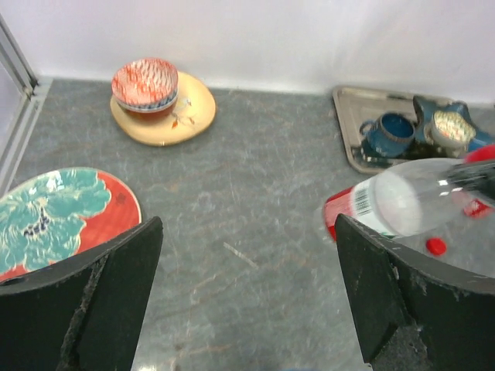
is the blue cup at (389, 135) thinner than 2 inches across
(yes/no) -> No
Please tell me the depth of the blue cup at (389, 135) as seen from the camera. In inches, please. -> About 23.4 inches
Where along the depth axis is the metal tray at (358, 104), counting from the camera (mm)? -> About 725 millimetres
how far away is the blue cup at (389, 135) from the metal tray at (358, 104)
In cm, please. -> About 16.4 centimetres
